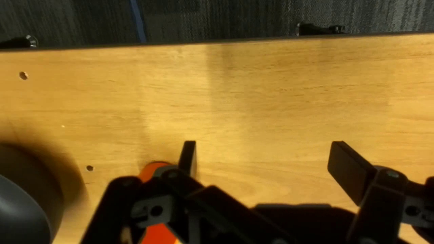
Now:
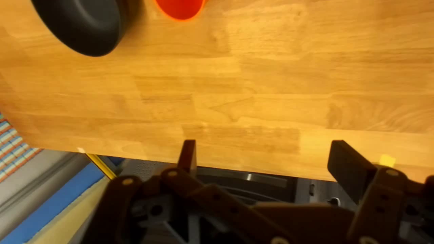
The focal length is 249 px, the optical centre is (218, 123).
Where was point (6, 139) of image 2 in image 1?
out of view
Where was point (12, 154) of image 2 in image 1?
out of view
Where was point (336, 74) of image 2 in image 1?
out of view
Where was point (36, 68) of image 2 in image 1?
out of view
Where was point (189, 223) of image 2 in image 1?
on the gripper
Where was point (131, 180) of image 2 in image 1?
on the gripper
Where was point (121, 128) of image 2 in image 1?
out of view
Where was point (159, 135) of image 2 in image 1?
out of view
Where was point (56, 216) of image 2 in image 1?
out of view
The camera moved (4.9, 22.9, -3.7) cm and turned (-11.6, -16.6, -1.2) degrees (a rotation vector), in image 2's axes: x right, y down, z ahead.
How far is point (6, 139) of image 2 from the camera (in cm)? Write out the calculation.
Same point in image 1: out of view, so can't triangulate
Depth by eye ≈ 108.0 cm
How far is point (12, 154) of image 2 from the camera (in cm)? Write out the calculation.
Same point in image 1: out of view, so can't triangulate
Depth by eye ≈ 110.3 cm
